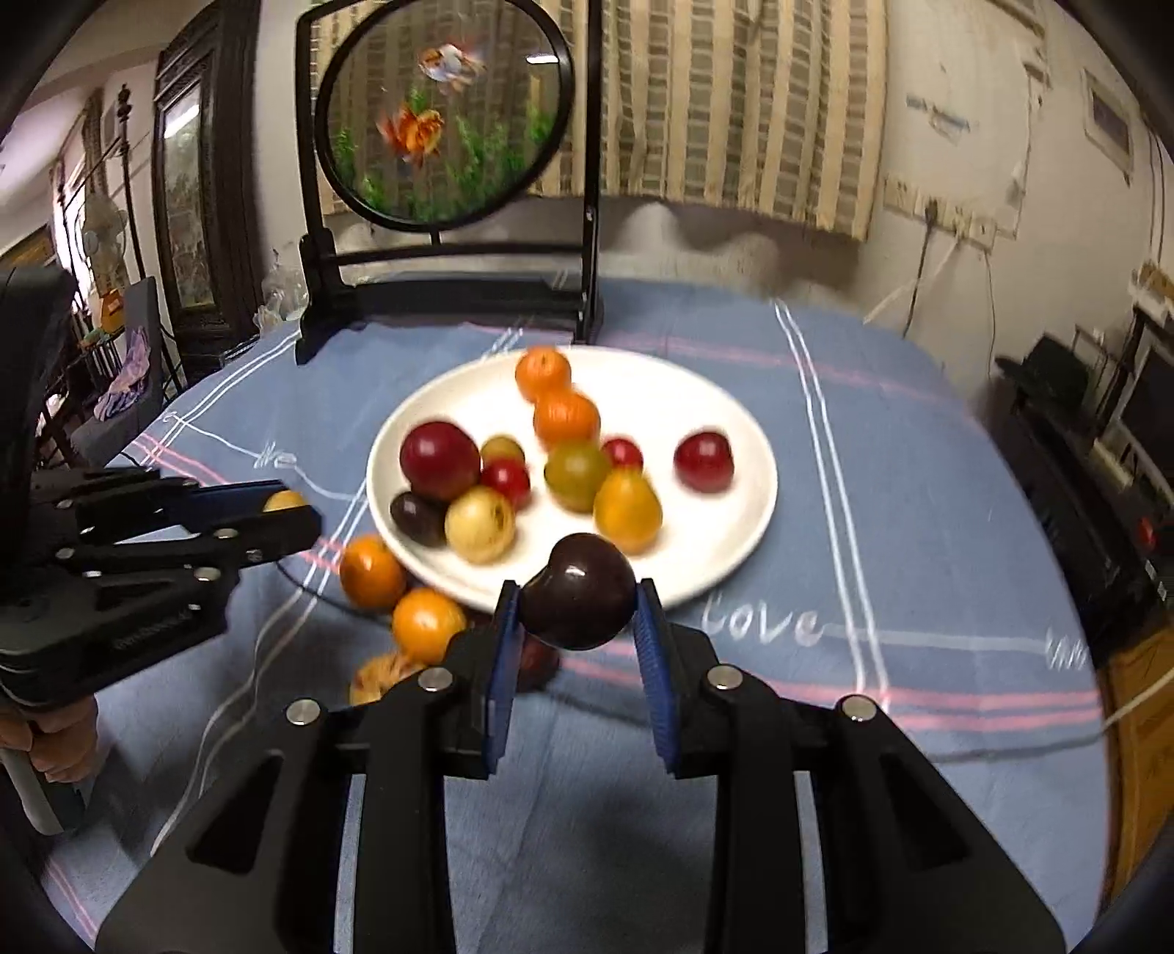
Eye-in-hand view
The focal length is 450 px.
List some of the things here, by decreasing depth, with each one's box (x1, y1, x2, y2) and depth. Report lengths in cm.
white plate: [367, 346, 778, 612]; 34.2 cm
orange fruit: [514, 346, 571, 404]; 33.5 cm
orange fruit: [533, 388, 600, 448]; 28.7 cm
green round fruit: [481, 434, 525, 464]; 27.3 cm
dark red apple: [602, 437, 643, 469]; 27.2 cm
dark red apple: [674, 430, 734, 493]; 26.2 cm
dark red apple: [480, 458, 531, 511]; 25.2 cm
green round fruit: [544, 441, 613, 514]; 24.9 cm
yellow pear: [594, 467, 663, 556]; 22.5 cm
pale yellow round fruit: [445, 486, 515, 564]; 21.8 cm
dark red apple: [399, 420, 481, 503]; 20.8 cm
orange fruit: [339, 534, 406, 611]; 20.1 cm
orange fruit: [391, 588, 467, 666]; 18.4 cm
orange fruit: [263, 489, 307, 512]; 16.1 cm

